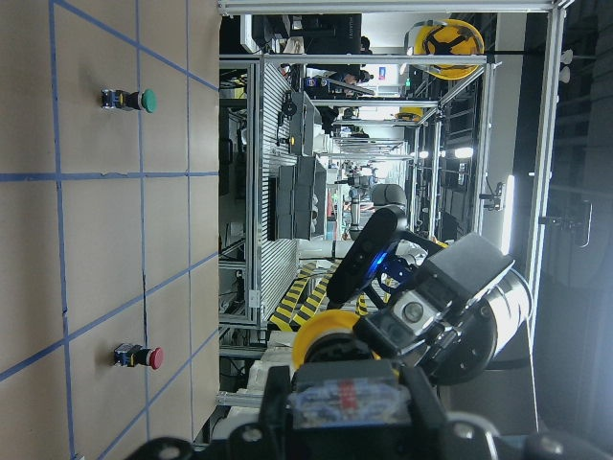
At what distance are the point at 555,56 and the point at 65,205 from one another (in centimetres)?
116.6

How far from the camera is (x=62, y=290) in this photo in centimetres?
64.3

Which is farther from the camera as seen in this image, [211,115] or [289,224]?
[289,224]

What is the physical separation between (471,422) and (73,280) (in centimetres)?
68.2

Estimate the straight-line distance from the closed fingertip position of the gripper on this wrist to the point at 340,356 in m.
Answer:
0.012

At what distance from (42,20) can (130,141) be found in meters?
0.263

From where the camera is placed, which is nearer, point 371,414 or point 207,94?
point 371,414

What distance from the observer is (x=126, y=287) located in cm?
82.3

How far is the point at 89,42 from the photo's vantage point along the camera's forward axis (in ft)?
2.207

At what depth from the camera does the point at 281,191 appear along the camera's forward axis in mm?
2065

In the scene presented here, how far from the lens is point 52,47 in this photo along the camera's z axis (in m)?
0.594

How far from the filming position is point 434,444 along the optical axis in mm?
111

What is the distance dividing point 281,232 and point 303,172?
0.997ft

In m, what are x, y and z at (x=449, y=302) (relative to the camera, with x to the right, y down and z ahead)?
(0.064, 0.034, 0.205)

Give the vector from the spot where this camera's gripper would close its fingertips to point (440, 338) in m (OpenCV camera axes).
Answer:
(0.051, -0.005, 0.055)

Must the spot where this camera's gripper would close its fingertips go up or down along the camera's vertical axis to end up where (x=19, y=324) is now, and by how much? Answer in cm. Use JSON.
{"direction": "down", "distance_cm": 6.3}

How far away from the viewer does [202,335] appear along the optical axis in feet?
4.077

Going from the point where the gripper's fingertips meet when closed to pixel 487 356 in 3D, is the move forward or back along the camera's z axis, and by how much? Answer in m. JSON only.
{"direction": "forward", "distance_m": 0.101}

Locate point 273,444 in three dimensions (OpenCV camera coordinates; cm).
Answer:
(-0.9, 5.2, 10.7)

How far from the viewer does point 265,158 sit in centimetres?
188.5

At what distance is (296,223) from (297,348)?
194.7 centimetres

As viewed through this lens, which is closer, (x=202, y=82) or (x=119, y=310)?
(x=119, y=310)

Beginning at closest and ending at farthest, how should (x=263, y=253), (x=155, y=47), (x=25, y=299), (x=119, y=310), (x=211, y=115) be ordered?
(x=25, y=299), (x=119, y=310), (x=155, y=47), (x=211, y=115), (x=263, y=253)

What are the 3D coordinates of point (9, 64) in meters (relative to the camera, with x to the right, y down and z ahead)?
(-0.359, -0.196, 0.524)

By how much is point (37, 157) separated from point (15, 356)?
257 mm

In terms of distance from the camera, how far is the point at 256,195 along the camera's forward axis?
1826 millimetres

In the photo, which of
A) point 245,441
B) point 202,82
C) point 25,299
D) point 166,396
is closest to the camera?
point 245,441
